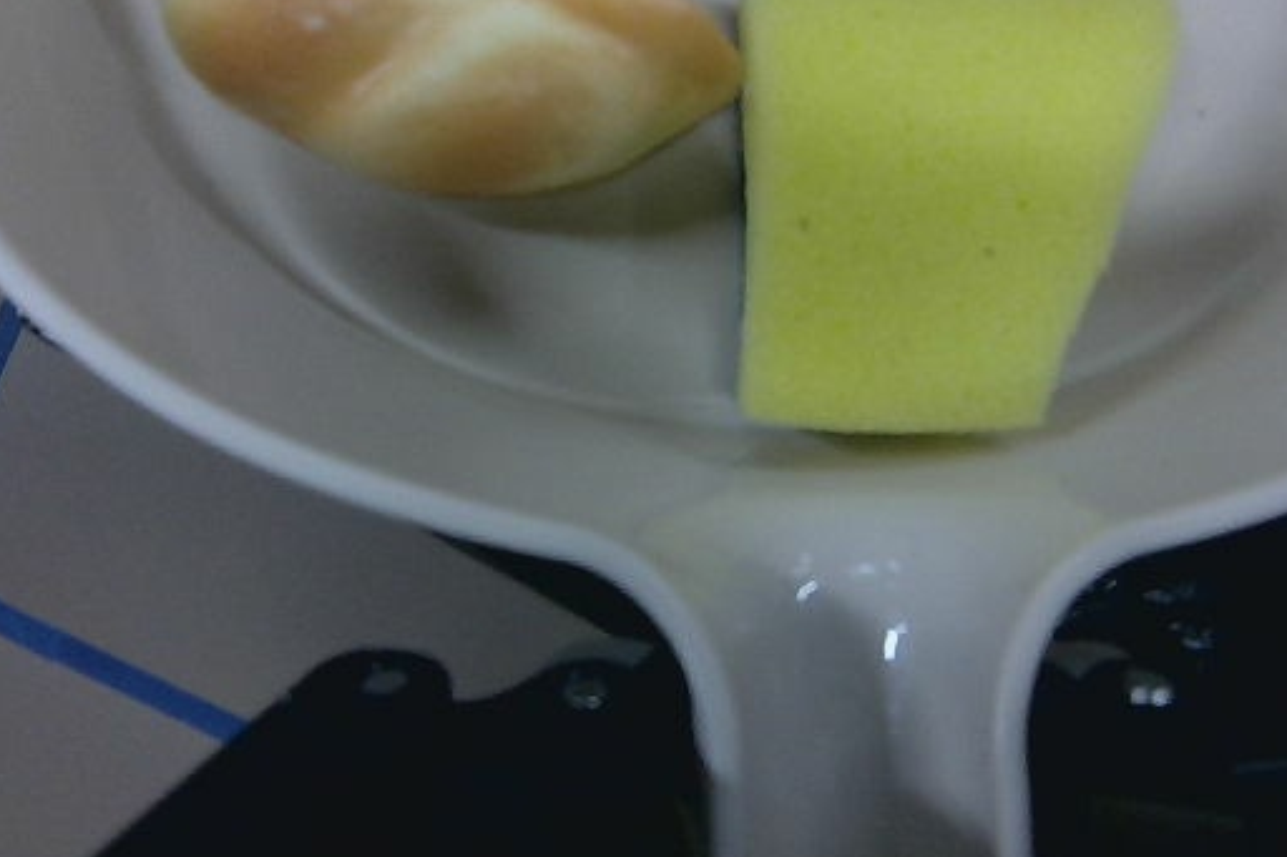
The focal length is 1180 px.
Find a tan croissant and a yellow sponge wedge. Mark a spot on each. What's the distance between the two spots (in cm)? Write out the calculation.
Tan croissant: pixel (385, 11), depth ≈ 14.4 cm
Yellow sponge wedge: pixel (941, 184), depth ≈ 14.2 cm
Difference in the image plane ≈ 7.1 cm
Depth difference = 14.4 − 14.2 = 0.2 cm
Straight-line distance = √(difference in the image plane² + depth difference²) = √(7.1² + 0.2²) = 7.1 cm
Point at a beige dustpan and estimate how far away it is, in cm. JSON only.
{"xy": [287, 390], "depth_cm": 13.9}
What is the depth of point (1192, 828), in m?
0.092
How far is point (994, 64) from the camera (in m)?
0.139
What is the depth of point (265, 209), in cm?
16.6
